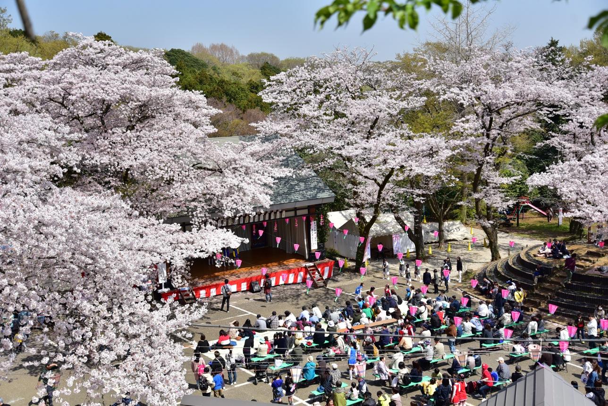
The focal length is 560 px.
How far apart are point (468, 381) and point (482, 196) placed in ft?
45.0

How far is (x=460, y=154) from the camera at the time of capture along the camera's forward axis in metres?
30.0

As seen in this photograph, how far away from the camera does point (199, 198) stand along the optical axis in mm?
21797

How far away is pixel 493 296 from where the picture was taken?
891 inches

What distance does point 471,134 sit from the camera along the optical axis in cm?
2805

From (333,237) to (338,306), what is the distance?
934cm

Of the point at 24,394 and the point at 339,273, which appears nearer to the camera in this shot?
the point at 24,394

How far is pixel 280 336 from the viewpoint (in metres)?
16.7

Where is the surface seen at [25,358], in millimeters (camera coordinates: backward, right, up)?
(-17750, -8856, -4935)

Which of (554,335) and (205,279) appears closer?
(554,335)

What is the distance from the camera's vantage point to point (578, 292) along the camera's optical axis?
71.6 ft

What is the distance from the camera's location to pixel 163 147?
1994 cm

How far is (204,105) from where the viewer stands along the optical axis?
74.7ft

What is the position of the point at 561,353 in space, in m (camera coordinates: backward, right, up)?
(-15.58, 7.19, -4.20)

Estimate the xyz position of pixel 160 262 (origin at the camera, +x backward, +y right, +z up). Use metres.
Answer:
(-16.67, -4.28, -1.78)

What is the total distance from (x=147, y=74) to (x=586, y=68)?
30.4m

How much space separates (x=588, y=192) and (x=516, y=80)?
282 inches

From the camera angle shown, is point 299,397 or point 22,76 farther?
point 22,76

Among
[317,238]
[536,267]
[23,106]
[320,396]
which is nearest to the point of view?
[320,396]

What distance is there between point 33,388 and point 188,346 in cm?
458

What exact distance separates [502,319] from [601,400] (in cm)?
594

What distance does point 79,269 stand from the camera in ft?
42.2

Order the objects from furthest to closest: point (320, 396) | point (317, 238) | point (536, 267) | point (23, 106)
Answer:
point (317, 238) > point (536, 267) > point (23, 106) > point (320, 396)
